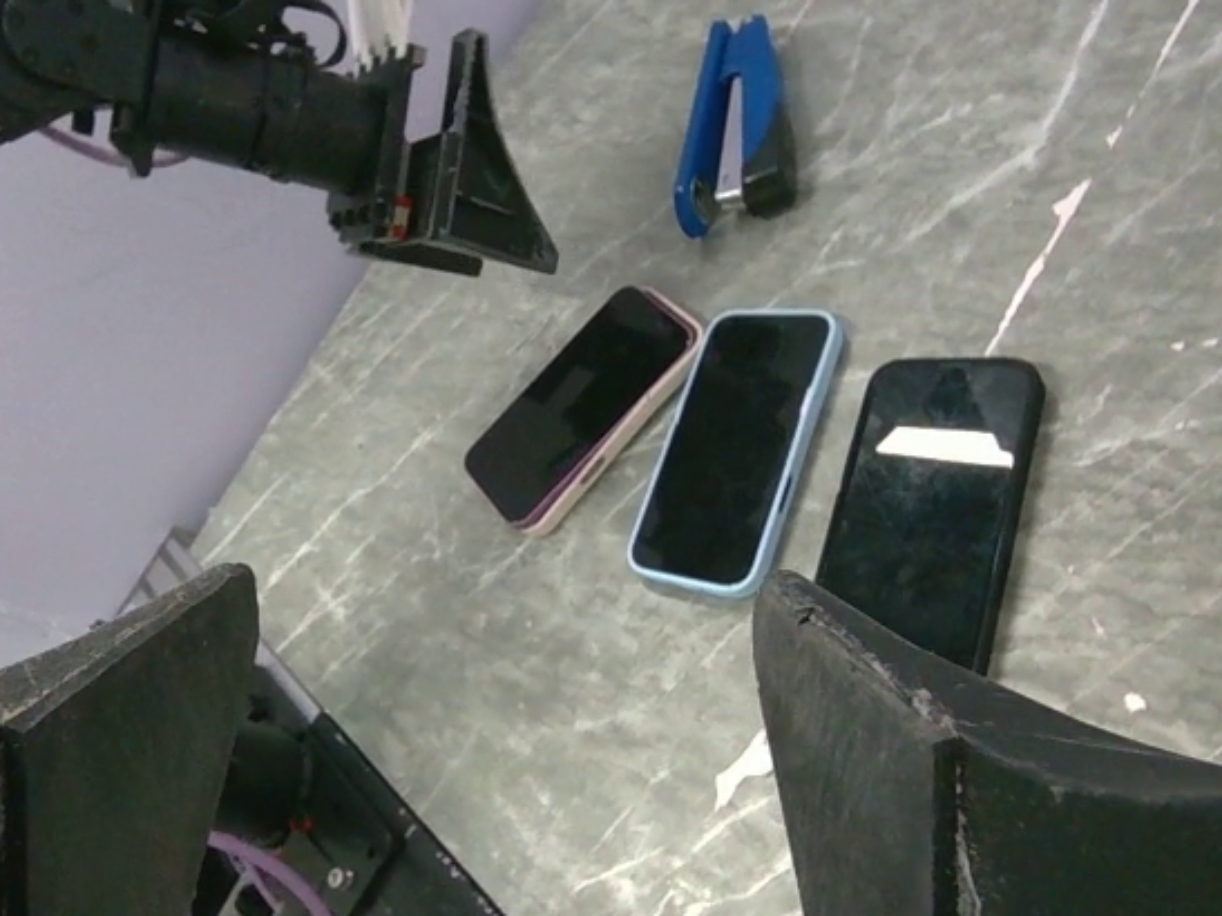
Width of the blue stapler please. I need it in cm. 6 cm
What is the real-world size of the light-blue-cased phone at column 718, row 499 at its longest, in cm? 15 cm
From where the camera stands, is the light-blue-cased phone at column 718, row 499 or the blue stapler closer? the light-blue-cased phone
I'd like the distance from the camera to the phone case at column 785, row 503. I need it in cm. 45 cm
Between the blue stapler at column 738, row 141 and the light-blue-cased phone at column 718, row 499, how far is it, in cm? 22 cm
